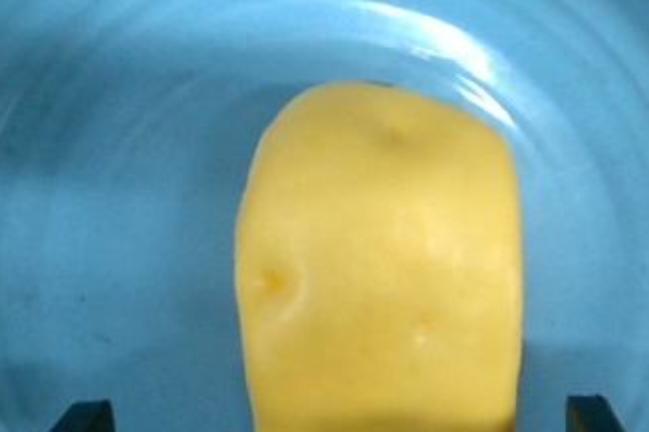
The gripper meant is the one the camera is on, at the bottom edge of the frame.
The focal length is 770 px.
The plate at (12, 205) — how much sideways and how much up or down to line up? (Unit: meters)
Answer:
0.071 to the left, 0.047 up
Operator question: how far should I jog the arm left/right and up/down to center on the potato at (380, 331)? (Unit: meters)
Answer:
0.008 to the right, 0.032 up
Approach-axis distance from fingertips to the plate at (12, 205), please. (Unit: meters)
Answer:
0.007
